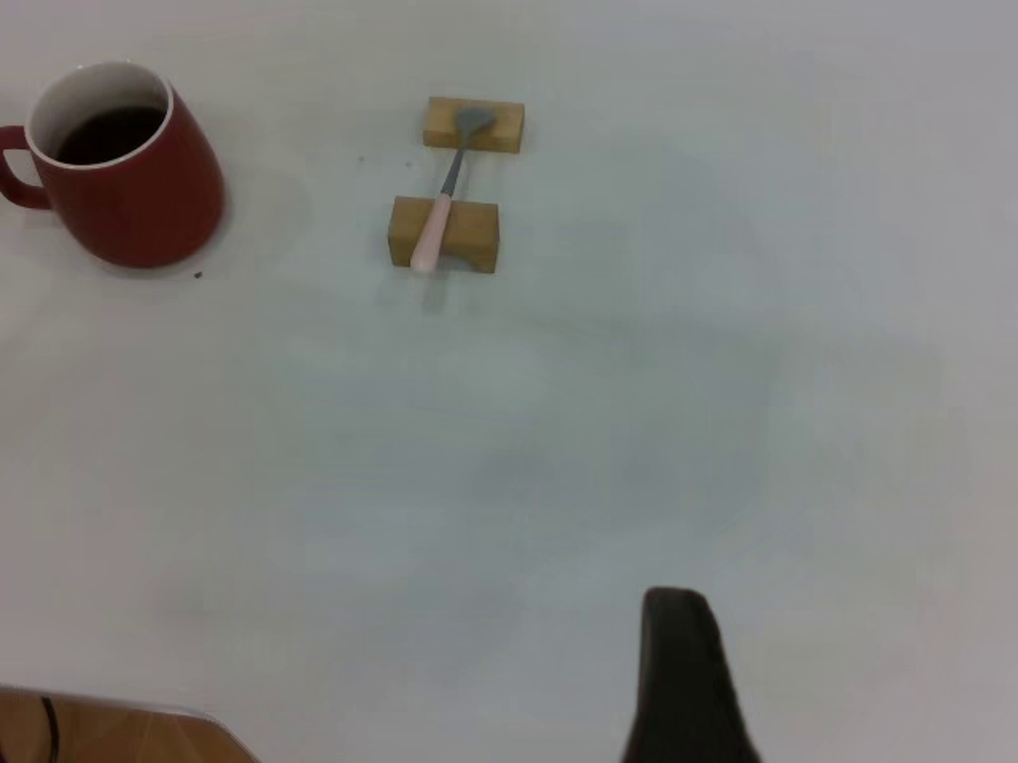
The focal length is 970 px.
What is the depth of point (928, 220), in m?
0.586
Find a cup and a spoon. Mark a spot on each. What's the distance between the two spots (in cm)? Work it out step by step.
Cup: at (134, 197), depth ≈ 52.2 cm
Spoon: at (436, 221), depth ≈ 53.7 cm
Gap across the image ≈ 16.1 cm
Depth gap = 53.7 - 52.2 = 1.5 cm
Straight-line distance = √(gap across the image² + depth gap²) = √(16.1² + 1.5²) = 16.2 cm
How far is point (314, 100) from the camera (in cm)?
63.3
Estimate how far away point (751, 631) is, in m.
0.469
